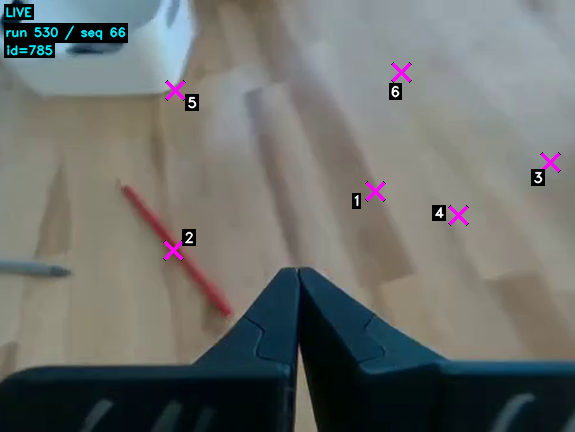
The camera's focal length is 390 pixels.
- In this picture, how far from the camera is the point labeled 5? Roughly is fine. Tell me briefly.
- Depth: 408 millimeters.
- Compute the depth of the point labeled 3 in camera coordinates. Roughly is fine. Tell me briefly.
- Depth: 326 millimeters.
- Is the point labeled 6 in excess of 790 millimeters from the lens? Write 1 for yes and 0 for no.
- 0
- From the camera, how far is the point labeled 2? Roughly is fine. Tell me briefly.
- Approximately 312 millimeters.
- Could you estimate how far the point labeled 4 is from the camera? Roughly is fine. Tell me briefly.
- I'd say 309 millimeters.
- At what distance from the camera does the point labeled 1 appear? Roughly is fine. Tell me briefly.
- I'd estimate 326 millimeters.
